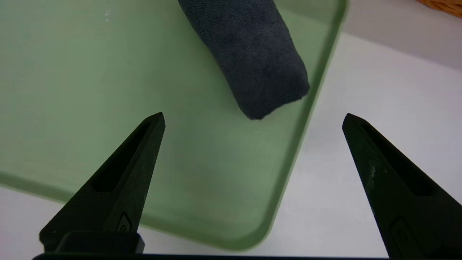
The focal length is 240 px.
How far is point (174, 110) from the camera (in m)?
0.218
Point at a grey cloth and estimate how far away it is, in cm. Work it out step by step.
Pixel: (239, 26)
Edge pixels: (217, 62), (284, 22)
Size in the image = √((284 - 217)² + (62 - 22)²) = 78 px
Real size ≈ 5.8 cm
Depth = focal length · real size / size in the image = 240 · 5.8 / 78 = 17.8 cm
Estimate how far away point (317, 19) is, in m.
0.207
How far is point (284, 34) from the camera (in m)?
0.172
